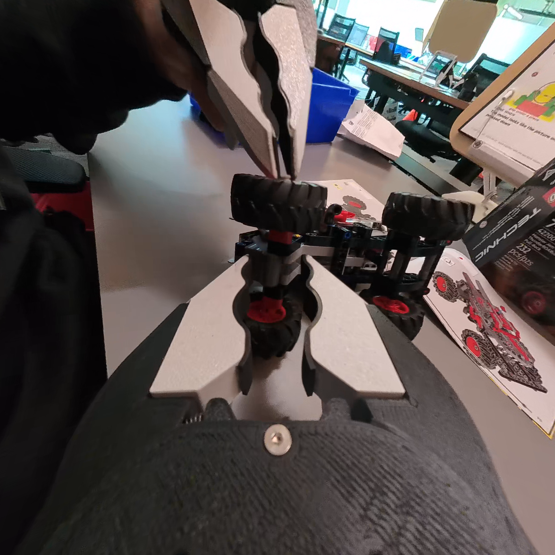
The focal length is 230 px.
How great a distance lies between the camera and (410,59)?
14.853 ft

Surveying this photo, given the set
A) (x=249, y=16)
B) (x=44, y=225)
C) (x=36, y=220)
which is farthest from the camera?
(x=44, y=225)

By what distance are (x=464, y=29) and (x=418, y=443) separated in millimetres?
2238

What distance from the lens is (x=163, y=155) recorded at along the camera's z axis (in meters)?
0.335

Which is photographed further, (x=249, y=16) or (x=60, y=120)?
(x=60, y=120)

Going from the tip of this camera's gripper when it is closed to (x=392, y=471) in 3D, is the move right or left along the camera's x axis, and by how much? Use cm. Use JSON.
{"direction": "right", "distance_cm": 2.2}

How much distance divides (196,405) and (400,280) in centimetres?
18.4

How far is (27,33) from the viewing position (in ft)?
0.556

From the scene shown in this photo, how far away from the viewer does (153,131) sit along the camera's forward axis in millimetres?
374

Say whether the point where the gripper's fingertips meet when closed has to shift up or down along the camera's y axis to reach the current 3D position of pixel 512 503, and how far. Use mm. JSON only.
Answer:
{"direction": "down", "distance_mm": 165}

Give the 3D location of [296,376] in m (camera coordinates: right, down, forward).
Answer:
(0.014, 0.075, 0.177)

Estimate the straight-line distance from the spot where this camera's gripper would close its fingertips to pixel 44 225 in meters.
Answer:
0.253

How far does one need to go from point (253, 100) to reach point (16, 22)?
19.7 cm

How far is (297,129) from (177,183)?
0.221m

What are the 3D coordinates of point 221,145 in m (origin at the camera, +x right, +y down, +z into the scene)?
(-0.096, -0.226, 0.399)

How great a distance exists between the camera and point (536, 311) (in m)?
0.286

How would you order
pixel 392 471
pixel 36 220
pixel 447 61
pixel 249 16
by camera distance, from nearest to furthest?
1. pixel 392 471
2. pixel 249 16
3. pixel 36 220
4. pixel 447 61

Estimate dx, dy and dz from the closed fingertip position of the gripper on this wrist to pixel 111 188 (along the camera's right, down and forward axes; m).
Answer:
(-0.188, -0.086, 0.111)

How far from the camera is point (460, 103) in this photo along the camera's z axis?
137.0cm

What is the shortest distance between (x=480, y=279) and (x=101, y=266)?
422 mm

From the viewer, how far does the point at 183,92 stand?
214mm

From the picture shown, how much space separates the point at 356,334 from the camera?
0.080 meters

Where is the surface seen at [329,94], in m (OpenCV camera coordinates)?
(0.097, -0.343, 0.437)

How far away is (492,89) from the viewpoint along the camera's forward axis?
0.387 metres

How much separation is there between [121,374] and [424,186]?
2.054 feet

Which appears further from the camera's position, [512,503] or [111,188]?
[111,188]
